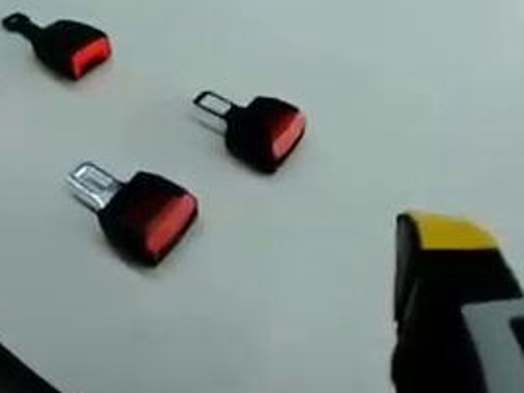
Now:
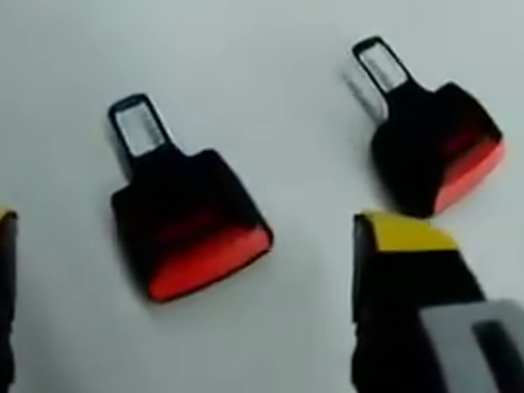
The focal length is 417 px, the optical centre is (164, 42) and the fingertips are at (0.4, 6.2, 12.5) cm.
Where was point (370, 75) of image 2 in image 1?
[209, 111]
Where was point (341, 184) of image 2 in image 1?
[214, 172]
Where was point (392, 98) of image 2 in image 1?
[227, 118]
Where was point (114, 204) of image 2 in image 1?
[100, 219]
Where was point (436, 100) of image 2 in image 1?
[252, 109]
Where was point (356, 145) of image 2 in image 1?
[216, 150]
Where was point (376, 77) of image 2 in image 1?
[213, 110]
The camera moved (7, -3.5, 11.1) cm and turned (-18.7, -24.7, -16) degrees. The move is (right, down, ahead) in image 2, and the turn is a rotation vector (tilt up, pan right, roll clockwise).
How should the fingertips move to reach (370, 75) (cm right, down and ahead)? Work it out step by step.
In image 1: (209, 111)
Lens distortion: large, but it has little effect on this depth
Without the rotation = (209, 111) rotated by (18.7, 24.7, 16) degrees = (406, 13)
Shift in y = 13 − 75 = -62 px
Pixels from centre = 13 − 42 = -29 px
Depth = (focal length × move down − pixels from centre × move ahead) / shift = (417 × (-3.5) − (-29) × 11.1) / (-62) = (-1459.5 − (-321.9)) / (-62) = -1137.6 / (-62) = 18.3 cm
Right of the camera ≈ 9.9 cm
Down from the camera ≈ 1.6 cm
Offset = (right, down, depth) − fingertips = (9.9, 1.6, 18.3) − (0.4, 6.2, 12.5) = (9.5, -4.6, 5.8) cm
If I closed now, would that point be between the fingertips? no
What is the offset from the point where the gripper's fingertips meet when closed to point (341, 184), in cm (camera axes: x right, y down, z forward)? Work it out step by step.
In image 1: (214, 172)
Lens distortion: large, but it has little effect on this depth
Without the rotation = (214, 172) rotated by (18.7, 24.7, 16) degrees = (385, 76)
Shift in y = 76 − 184 = -108 px
Pixels from centre = 76 − 42 = 34 px
Depth = (focal length × move down − pixels from centre × move ahead) / shift = (417 × (-3.5) − 34 × 11.1) / (-108) = (-1459.5 − 377.4) / (-108) = -1836.9 / (-108) = 17.0 cm
Right of the camera ≈ 8.1 cm
Down from the camera ≈ 6.5 cm
Offset = (right, down, depth) − fingertips = (8.1, 6.5, 17.0) − (0.4, 6.2, 12.5) = (7.7, 0.3, 4.5) cm
If I closed now, would that point be between the fingertips? no
